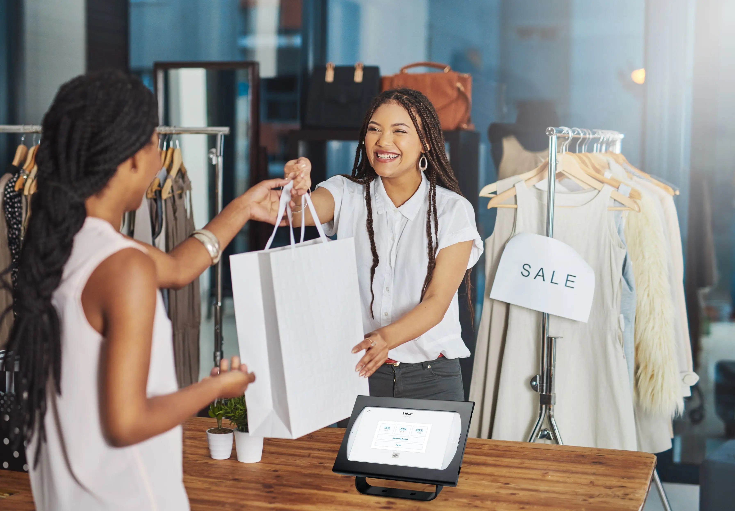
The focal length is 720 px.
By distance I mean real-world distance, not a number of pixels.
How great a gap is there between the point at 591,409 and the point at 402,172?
4.05 ft

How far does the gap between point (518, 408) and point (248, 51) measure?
2.30 meters

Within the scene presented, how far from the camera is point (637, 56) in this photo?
3.40 meters

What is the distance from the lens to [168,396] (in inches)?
40.0

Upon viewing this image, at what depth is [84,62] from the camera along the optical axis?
3938 mm

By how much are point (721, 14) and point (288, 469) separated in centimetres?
292

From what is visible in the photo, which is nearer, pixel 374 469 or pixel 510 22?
pixel 374 469

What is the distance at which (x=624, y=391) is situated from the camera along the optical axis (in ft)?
8.57

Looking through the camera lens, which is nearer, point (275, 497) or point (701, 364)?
point (275, 497)

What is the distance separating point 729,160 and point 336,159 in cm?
186

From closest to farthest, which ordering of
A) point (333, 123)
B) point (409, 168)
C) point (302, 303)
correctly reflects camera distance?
point (302, 303) → point (409, 168) → point (333, 123)

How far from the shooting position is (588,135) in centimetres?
280

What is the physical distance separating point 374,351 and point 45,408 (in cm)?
77

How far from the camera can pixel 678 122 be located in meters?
3.40

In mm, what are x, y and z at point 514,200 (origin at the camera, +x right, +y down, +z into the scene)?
(548, -204, 2701)

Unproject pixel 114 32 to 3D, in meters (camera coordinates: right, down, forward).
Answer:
(-1.37, -1.21, 3.92)

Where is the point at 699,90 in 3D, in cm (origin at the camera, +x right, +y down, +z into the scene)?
(154, -77, 336)

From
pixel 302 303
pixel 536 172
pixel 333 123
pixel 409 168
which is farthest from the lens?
pixel 333 123

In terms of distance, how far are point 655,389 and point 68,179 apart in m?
2.35

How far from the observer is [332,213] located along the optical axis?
7.06ft

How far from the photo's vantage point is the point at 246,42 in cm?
381

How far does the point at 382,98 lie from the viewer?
209 centimetres

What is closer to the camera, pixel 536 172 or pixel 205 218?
pixel 536 172
